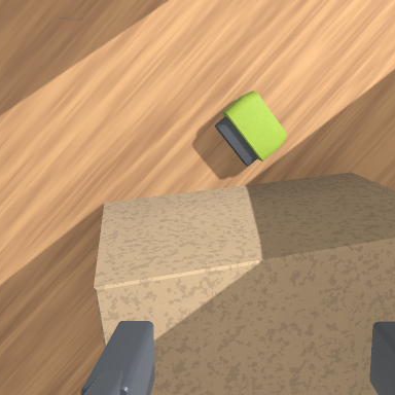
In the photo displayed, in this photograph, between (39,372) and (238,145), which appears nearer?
(238,145)

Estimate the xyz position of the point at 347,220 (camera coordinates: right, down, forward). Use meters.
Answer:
(0.061, 0.009, 0.163)

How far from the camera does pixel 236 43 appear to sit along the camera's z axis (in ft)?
0.671

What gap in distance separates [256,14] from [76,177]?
0.120 metres

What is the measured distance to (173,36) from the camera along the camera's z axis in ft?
0.652

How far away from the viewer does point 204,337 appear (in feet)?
0.459

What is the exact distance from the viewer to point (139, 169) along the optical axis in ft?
0.701

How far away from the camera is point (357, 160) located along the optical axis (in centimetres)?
23.4

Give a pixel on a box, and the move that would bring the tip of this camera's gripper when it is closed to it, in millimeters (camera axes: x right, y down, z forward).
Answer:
[282,282], offset (9, -18, 16)

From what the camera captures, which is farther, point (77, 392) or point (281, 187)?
point (77, 392)

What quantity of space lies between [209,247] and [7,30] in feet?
0.432

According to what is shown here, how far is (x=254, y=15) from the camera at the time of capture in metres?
0.202

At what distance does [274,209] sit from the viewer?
0.184m

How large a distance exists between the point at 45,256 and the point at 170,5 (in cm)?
13.9

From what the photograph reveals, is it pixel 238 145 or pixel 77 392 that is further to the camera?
pixel 77 392

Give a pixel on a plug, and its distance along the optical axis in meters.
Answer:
(251, 128), 0.205 meters

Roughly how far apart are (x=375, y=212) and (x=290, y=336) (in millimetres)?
65

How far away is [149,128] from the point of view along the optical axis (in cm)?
20.9

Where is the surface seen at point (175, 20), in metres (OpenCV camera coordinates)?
(-0.010, -0.084, 0.197)
